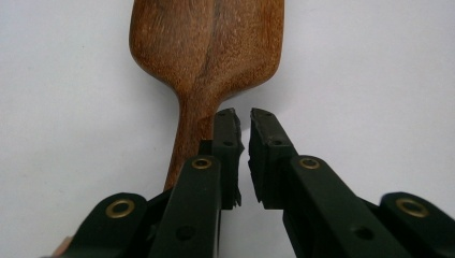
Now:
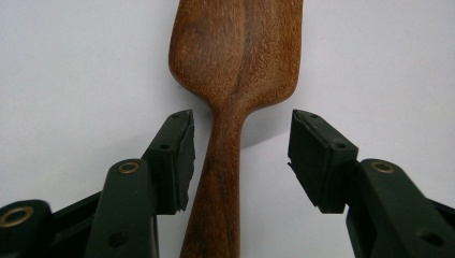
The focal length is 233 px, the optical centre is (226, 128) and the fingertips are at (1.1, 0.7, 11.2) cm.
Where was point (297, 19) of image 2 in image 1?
out of view
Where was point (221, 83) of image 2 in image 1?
[187, 65]
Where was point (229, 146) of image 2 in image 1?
[199, 138]
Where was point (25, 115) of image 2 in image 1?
out of view
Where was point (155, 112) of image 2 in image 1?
[123, 103]
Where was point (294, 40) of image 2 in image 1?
[274, 10]
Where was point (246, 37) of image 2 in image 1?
[215, 9]
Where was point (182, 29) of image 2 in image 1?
[143, 5]
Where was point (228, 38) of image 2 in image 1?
[193, 11]
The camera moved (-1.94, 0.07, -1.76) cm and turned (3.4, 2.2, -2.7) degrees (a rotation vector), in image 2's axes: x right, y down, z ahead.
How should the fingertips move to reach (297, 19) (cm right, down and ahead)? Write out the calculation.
Match in image 1: out of view, so can't triangulate
Estimated depth ≈ 15.0 cm
Right of the camera = (x - centre x) · depth / focal length = (297 - 226) · 15.0 / 233 = 4.6 cm
Down from the camera = (y - centre y) · depth / focal length = (19 - 128) · 15.0 / 233 = -7.0 cm
From the fingertips = (right, down, depth) - fingertips = (4.6, -7.0, 15.0) - (1.1, 0.7, 11.2) = (3.5, -7.7, 3.8) cm
Would closing now pinch that exact spot? no
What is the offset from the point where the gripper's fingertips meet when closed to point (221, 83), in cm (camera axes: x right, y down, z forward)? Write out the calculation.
Match in image 1: (187, 65)
Lens distortion: small
Corrected for the turn = (187, 65) rotated by (-3.4, -2.2, 2.7) degrees = (181, 77)
Shift in x = 181 - 221 = -40 px
Pixels from centre = 181 - 226 = -45 px
Depth = (focal length · move right - pixels from centre · move ahead) / shift = (233 · (-1.94) - (-45) · (-1.76)) / (-40) = (-452.02 - 79.2) / (-40) = -531.22 / (-40) = 13.3 cm
Right of the camera = (x - centre x) · depth / focal length = (221 - 226) · 13.3 / 233 = -0.3 cm
Down from the camera = (y - centre y) · depth / focal length = (83 - 128) · 13.3 / 233 = -2.6 cm
From the fingertips = (right, down, depth) - fingertips = (-0.3, -2.6, 13.3) - (1.1, 0.7, 11.2) = (-1.4, -3.3, 2.1) cm
Would closing now pinch that exact spot? no
